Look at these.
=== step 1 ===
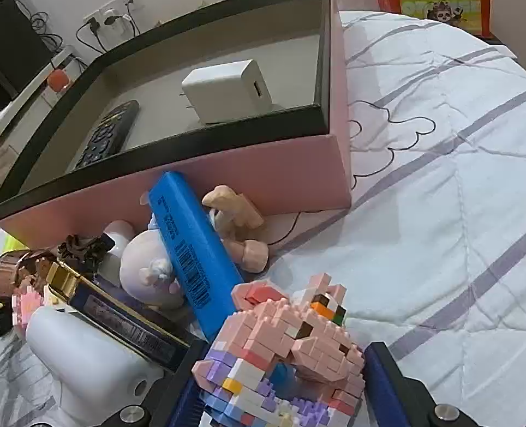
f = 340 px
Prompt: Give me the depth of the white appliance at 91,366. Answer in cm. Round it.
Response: about 11 cm

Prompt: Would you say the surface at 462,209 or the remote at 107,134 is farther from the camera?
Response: the remote at 107,134

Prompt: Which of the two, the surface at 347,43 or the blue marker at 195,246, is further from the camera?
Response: the surface at 347,43

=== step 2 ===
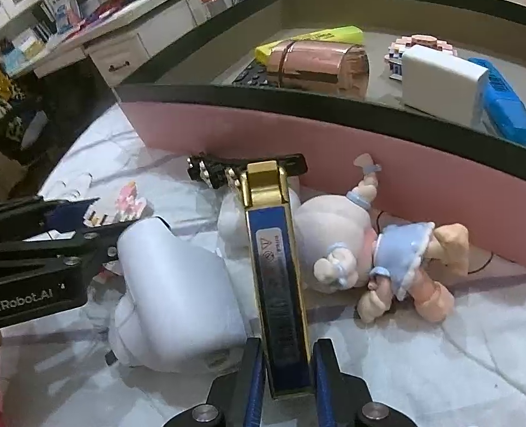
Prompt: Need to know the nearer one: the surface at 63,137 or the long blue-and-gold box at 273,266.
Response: the long blue-and-gold box at 273,266

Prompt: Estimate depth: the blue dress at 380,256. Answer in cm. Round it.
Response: about 12 cm

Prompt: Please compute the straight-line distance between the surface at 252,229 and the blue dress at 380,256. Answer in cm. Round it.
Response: about 5 cm

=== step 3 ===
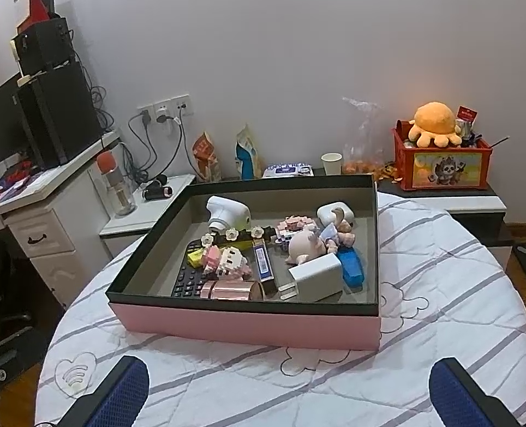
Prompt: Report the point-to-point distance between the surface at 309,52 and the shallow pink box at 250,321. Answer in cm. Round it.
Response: about 110 cm

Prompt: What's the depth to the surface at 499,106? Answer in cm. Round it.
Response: about 105 cm

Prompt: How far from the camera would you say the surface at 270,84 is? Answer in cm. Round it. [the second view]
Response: about 22 cm

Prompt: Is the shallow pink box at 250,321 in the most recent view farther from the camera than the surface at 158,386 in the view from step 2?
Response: yes

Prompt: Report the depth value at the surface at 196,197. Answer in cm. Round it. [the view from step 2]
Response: about 20 cm

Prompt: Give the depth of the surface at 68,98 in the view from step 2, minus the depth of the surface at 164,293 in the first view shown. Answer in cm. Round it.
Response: 131 cm

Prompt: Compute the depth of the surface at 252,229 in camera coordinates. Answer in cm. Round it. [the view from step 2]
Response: about 11 cm

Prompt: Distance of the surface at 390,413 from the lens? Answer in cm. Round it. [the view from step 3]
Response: about 21 cm

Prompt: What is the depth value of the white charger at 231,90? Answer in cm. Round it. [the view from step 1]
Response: about 21 cm

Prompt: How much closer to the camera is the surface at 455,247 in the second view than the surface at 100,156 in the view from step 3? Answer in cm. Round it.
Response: 104 cm

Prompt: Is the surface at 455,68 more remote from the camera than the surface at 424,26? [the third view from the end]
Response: no

